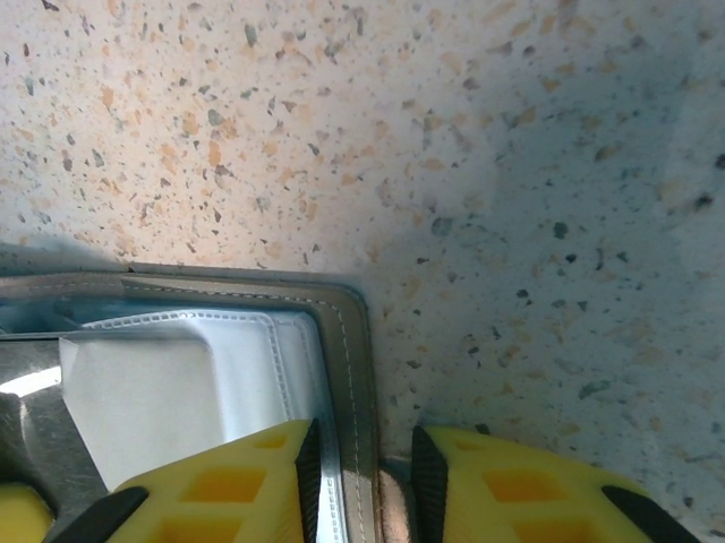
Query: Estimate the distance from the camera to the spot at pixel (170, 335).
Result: Approx. 0.094 meters
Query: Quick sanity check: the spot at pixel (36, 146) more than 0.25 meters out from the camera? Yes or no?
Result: No
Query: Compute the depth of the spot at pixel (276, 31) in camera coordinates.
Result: Approx. 0.071 meters
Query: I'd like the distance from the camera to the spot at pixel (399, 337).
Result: Approx. 0.083 meters
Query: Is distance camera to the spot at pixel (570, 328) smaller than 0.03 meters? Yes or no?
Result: No
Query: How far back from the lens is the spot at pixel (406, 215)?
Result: Approx. 0.074 meters
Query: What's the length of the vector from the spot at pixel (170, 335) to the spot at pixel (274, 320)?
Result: Approx. 0.025 meters
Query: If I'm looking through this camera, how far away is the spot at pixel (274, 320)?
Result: Approx. 0.086 meters
